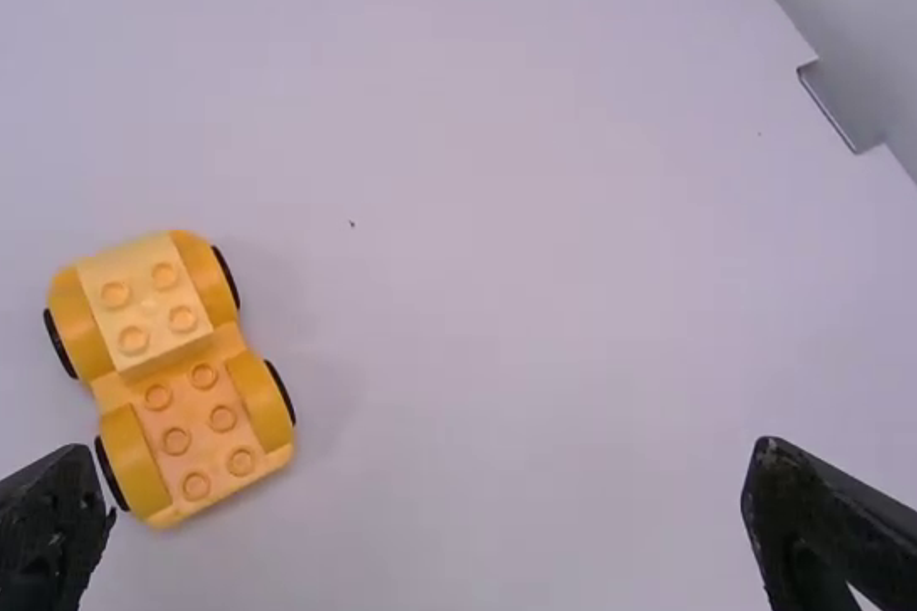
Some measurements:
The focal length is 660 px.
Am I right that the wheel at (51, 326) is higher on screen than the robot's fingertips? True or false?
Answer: True
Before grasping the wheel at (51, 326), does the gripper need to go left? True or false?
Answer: True
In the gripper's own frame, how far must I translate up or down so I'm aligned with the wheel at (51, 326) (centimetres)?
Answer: down by 4.7
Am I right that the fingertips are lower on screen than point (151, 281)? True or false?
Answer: True
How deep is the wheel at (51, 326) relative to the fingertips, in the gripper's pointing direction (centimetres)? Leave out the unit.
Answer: 11.0
